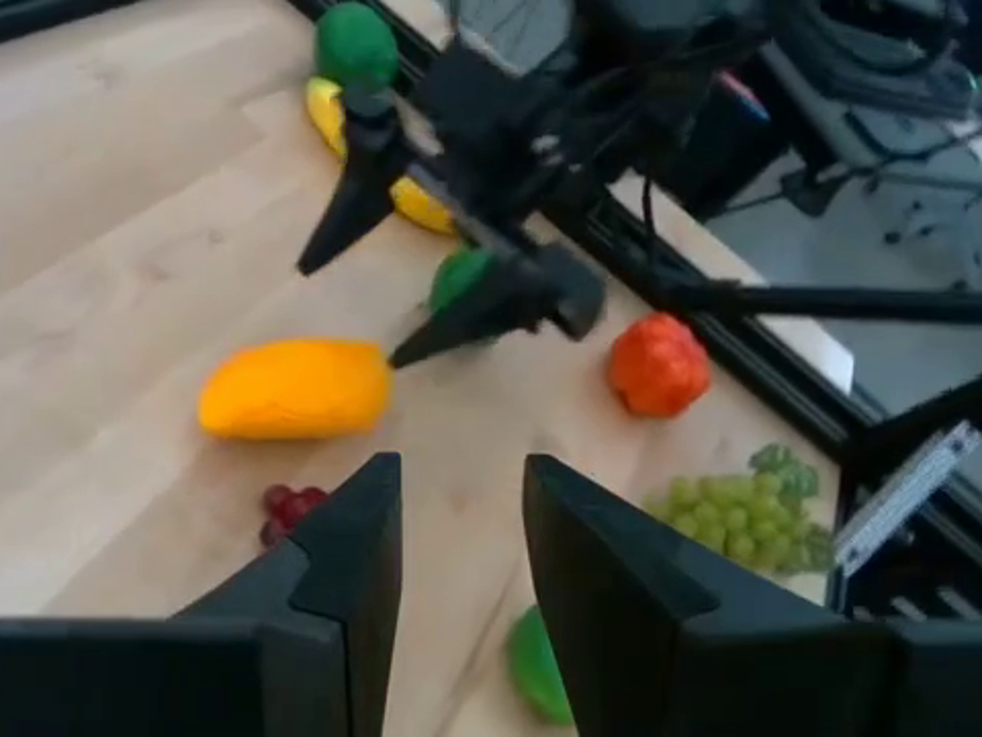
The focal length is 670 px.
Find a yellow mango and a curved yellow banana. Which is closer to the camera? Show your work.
Yellow mango: at (297, 389), depth ≈ 35.4 cm
Curved yellow banana: at (320, 93), depth ≈ 52.4 cm
Depths: 35.4 < 52.4
Closer: yellow mango
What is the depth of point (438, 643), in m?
0.365
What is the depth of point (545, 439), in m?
0.471
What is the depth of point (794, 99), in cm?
88.8
